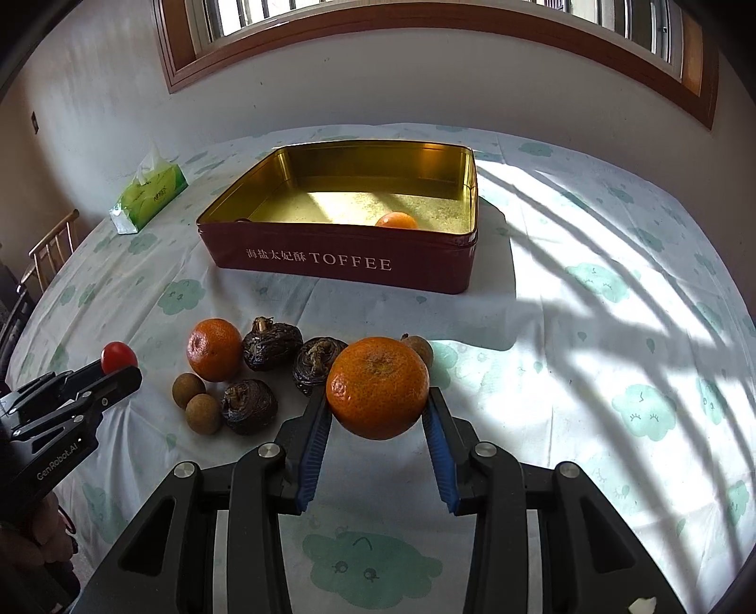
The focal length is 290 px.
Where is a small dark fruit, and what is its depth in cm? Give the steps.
Position in the image: (271, 344)
Endpoints: (263, 370), (279, 322)
Apparent size = sqrt((279 - 263)^2 + (370 - 322)^2) = 51 px
Real size ≈ 2.9 cm
Distance = focal length * real size / apparent size = 290 * 2.9 / 51 = 16.5 cm
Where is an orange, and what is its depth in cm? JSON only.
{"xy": [376, 387], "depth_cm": 10.0}
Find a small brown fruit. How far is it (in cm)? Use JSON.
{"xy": [187, 384], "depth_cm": 15.1}
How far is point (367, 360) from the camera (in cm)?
10.7
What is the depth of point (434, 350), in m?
0.177
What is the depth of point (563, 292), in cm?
19.6
